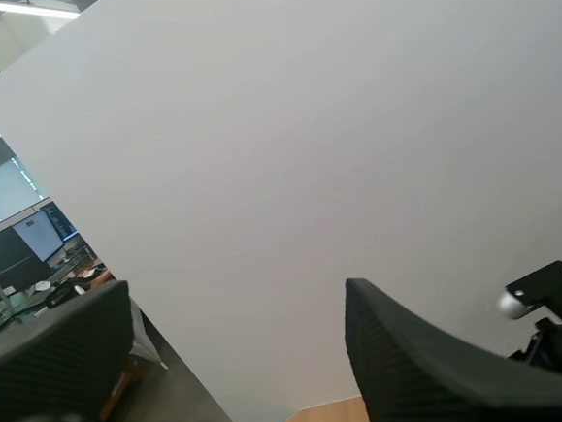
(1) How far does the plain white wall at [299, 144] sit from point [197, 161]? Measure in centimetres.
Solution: About 15.5 centimetres
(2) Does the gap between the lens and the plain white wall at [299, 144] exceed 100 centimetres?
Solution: No
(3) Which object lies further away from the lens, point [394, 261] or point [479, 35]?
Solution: Point [394, 261]
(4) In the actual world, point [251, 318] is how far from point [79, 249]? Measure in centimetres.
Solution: About 284.8 centimetres
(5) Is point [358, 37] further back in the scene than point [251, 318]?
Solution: No
